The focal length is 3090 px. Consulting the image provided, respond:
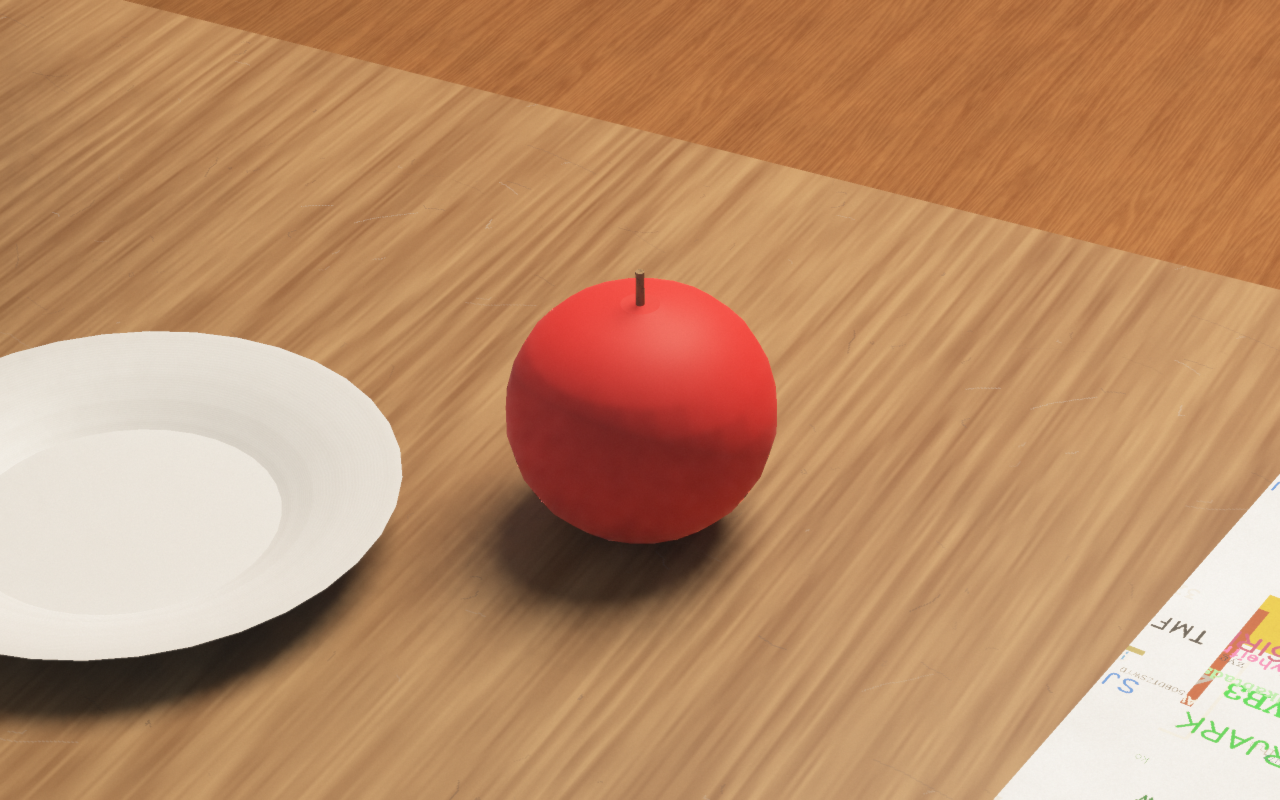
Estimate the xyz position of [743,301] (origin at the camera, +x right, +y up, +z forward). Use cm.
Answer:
(3.2, 3.1, 95.9)

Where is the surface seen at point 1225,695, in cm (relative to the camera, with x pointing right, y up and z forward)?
(14.8, -7.5, 78.3)

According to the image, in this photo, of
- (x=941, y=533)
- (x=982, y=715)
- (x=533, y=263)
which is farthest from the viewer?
(x=533, y=263)

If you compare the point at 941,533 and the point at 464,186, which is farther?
the point at 464,186

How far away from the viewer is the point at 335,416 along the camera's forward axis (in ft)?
2.900

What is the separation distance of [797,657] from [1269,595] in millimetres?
126

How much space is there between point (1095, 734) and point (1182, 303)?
0.223 meters

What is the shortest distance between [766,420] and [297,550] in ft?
0.432

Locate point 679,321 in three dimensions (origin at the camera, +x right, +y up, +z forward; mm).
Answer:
(11, 21, 824)

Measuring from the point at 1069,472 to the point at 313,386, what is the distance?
0.719 ft

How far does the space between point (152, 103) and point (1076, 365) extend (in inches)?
13.58

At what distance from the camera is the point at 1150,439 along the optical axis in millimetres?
894

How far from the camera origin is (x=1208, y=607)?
81.3 cm

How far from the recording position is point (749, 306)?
95.6cm

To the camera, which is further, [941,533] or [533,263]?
[533,263]

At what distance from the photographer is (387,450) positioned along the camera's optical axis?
86.5 cm

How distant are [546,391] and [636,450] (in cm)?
3.0

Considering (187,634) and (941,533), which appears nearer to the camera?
(187,634)

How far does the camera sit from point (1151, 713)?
0.777m

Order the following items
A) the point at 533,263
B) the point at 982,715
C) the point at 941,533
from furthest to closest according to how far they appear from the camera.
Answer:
the point at 533,263 → the point at 941,533 → the point at 982,715

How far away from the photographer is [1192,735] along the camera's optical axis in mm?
770

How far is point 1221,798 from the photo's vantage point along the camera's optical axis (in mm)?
750

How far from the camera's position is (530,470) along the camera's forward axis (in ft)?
2.730
